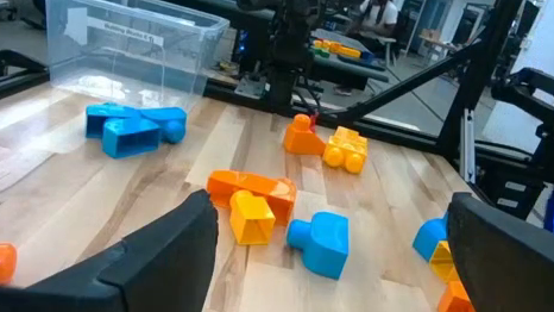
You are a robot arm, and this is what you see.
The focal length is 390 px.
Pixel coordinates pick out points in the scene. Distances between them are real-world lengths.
Between the spot at pixel (x=148, y=273) and the spot at pixel (x=109, y=222), how far is it?

0.320 meters.

Give me the depth of the spot at pixel (x=325, y=132).

0.725 meters.

Report the depth value at the spot at pixel (x=109, y=222).

0.357 meters.

What's the camera depth reading for the spot at pixel (x=148, y=273)?

0.067 meters.

Is the spot at pixel (x=346, y=67) in front of the spot at pixel (x=0, y=66), as seen from the camera?

No.

Need depth of the spot at pixel (x=190, y=237) from the camera.

0.085 meters.

Along the viewing direction, how far away is the spot at pixel (x=63, y=51)?

0.578 meters.

